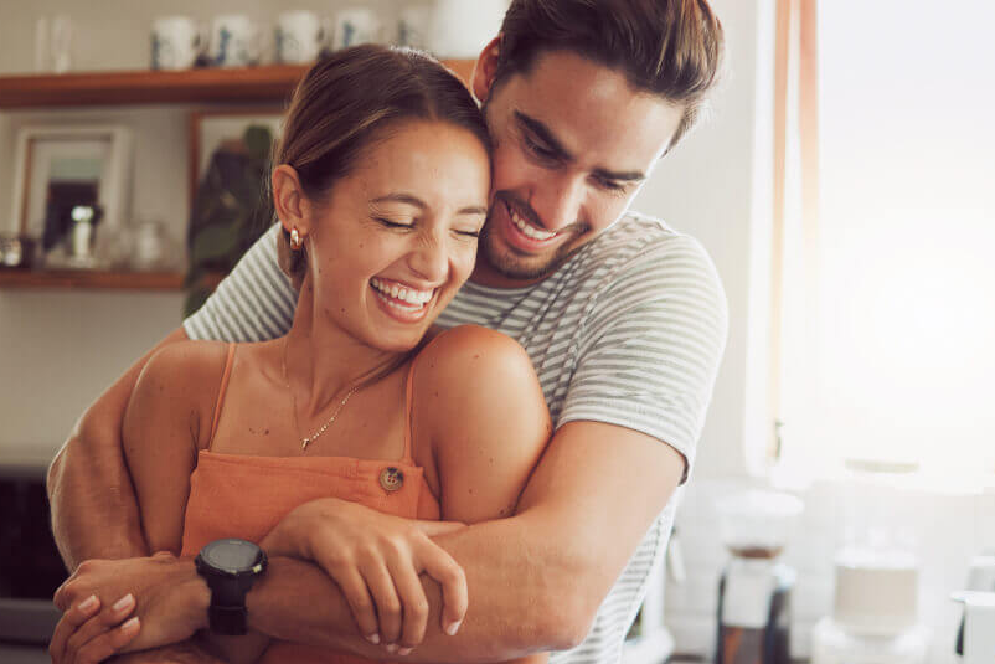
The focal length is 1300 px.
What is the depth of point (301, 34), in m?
2.982
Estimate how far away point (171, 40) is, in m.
3.031
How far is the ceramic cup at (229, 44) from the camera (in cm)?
302.9
